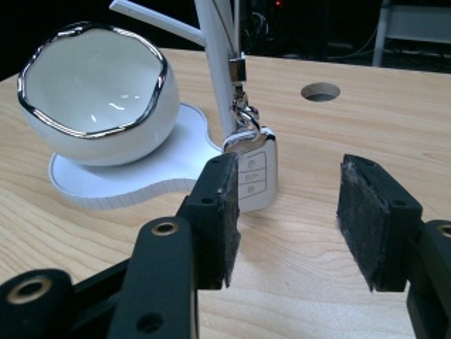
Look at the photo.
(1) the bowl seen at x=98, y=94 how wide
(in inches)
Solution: I'd put it at 5.1 inches.
